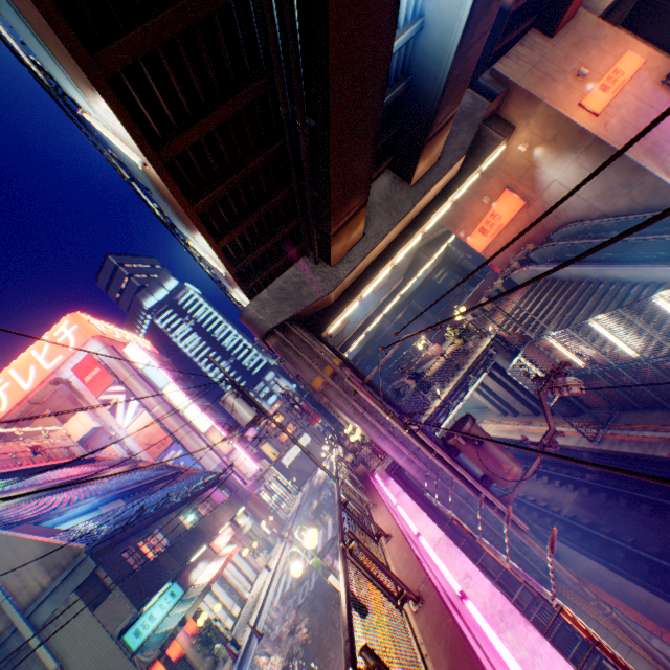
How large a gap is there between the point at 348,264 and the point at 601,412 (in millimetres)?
14321

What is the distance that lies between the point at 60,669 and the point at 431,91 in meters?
24.0

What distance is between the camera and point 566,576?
745 cm

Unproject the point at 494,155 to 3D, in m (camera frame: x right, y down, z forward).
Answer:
(8.82, -9.92, 18.52)

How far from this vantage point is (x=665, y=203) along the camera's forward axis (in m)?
15.8

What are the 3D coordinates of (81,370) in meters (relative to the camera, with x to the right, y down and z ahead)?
(-26.67, 3.68, 35.19)

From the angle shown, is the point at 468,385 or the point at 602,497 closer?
the point at 602,497

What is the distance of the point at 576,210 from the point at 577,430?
12.3 meters

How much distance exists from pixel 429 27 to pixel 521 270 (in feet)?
44.0

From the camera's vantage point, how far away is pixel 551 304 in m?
16.9

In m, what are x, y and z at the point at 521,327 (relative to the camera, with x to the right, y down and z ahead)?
(8.80, -0.37, 15.77)

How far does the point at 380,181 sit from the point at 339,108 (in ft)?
28.4

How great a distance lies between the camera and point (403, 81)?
11.4 m

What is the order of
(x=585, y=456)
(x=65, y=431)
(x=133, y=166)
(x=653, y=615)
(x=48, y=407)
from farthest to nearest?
(x=48, y=407)
(x=65, y=431)
(x=585, y=456)
(x=653, y=615)
(x=133, y=166)

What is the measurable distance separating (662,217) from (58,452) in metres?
37.0

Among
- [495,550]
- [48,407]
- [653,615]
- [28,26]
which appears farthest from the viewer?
[48,407]

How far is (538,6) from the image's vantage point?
646 inches

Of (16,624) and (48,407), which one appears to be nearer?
(16,624)

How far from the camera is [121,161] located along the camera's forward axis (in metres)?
9.38

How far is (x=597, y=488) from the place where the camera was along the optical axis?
48.4 feet

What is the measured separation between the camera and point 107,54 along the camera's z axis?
4.79 m

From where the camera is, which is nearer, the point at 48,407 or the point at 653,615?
the point at 653,615

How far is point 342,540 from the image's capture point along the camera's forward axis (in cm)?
494
